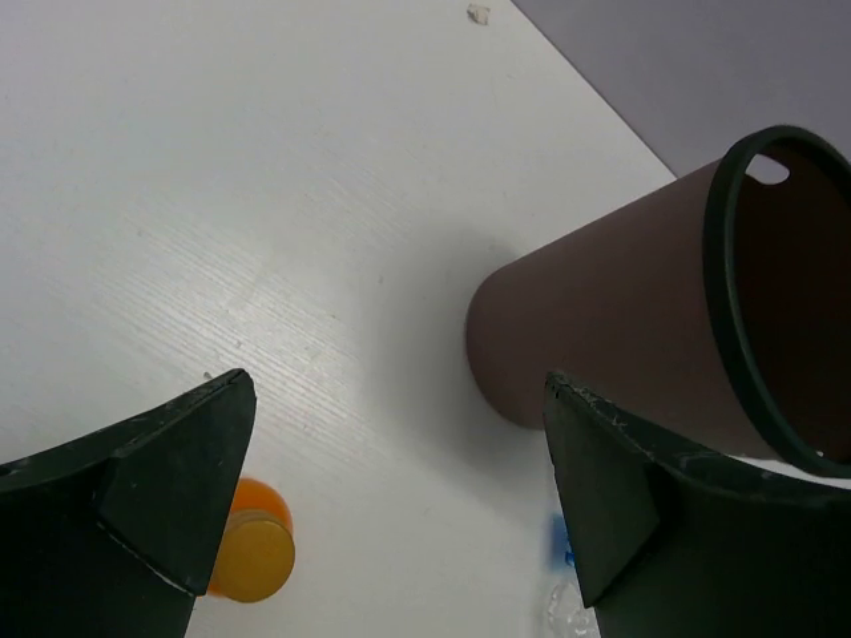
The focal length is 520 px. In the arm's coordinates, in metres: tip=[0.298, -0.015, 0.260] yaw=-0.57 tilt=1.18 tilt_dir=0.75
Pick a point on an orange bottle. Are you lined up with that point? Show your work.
Orange bottle: at (255, 558)
Spot straight below the gripper: (226, 416)
Error right in the picture ~ -0.003 m
Error up in the picture ~ -0.071 m
Picture right, in the arm's axes = (cos(yaw), sin(yaw)) = (cos(-0.57), sin(-0.57)) = (0.842, -0.540)
Picture up, in the arm's axes = (-sin(yaw), cos(yaw)) = (0.540, 0.842)
Move = error right * picture right + error up * picture up = -0.003 * (0.842, -0.540) + (-0.071) * (0.540, 0.842) = (-0.041, -0.058) m
Target = tip + move = (0.298, -0.015) + (-0.041, -0.058) = (0.257, -0.073) m
Length of the move = sqrt((-0.041)**2 + (-0.058)**2) = 0.071 m
Lined up (within 0.02 m)? 0.071 >= 0.02, so no
